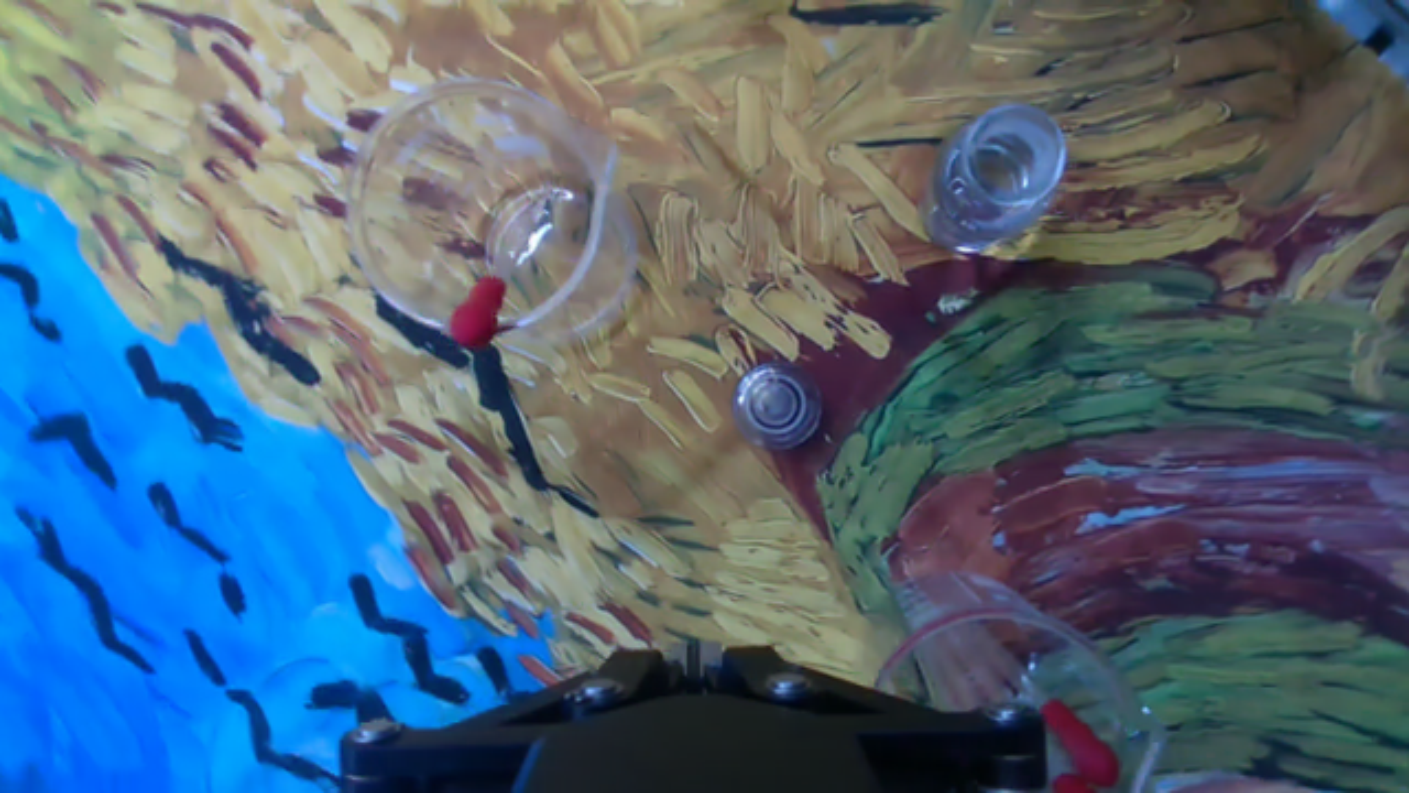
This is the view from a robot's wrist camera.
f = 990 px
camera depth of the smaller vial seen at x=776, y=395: 42 cm
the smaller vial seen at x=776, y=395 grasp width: 4 cm
